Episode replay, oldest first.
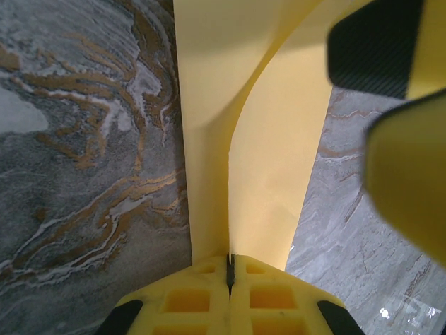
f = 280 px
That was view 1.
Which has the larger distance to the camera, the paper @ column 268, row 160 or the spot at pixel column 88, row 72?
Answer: the paper @ column 268, row 160
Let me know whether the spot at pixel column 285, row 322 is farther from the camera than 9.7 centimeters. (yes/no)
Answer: no
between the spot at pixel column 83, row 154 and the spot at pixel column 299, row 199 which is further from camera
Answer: the spot at pixel column 299, row 199
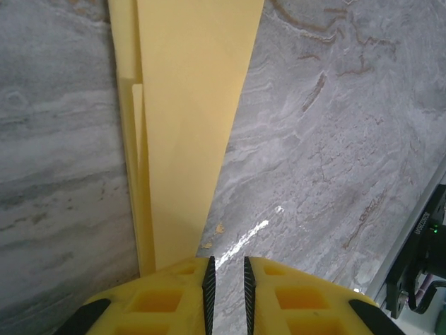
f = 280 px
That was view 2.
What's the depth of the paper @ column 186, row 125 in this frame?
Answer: 8.0 centimeters
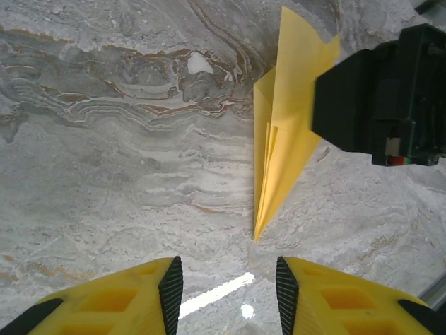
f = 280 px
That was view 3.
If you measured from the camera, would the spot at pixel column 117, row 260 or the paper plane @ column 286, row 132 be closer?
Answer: the spot at pixel column 117, row 260
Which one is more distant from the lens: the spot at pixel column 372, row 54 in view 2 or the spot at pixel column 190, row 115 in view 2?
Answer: the spot at pixel column 372, row 54 in view 2
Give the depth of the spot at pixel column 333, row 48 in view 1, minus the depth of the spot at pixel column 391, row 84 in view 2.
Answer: -12.9 centimeters
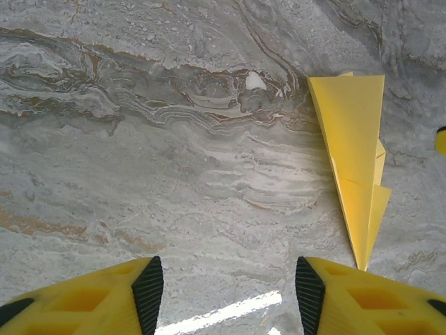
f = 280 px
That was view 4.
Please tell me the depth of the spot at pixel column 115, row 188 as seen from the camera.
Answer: 19.5 centimeters
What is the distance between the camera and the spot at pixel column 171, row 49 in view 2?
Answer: 7.4 centimeters
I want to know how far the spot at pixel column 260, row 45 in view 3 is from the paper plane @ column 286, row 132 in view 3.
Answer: 8.5 centimeters
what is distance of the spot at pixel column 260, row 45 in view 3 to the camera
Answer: 25.0 centimeters
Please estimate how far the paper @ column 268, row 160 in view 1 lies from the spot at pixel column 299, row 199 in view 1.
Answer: 2.7 centimeters
